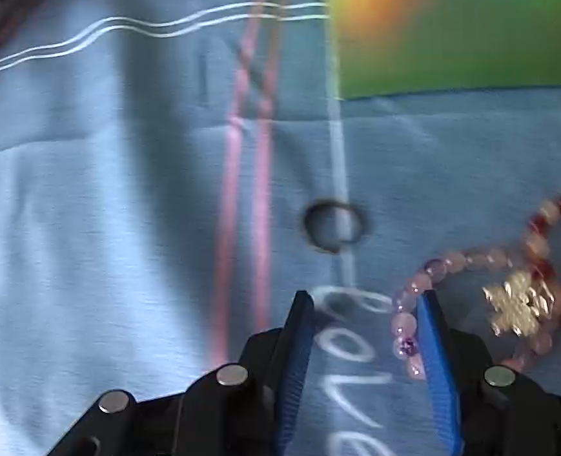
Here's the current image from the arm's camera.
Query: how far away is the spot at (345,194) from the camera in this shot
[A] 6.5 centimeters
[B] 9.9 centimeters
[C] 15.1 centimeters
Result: [C]
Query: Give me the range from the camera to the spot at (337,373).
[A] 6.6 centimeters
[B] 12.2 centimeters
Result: [B]
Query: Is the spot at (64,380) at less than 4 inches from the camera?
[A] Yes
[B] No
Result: [B]
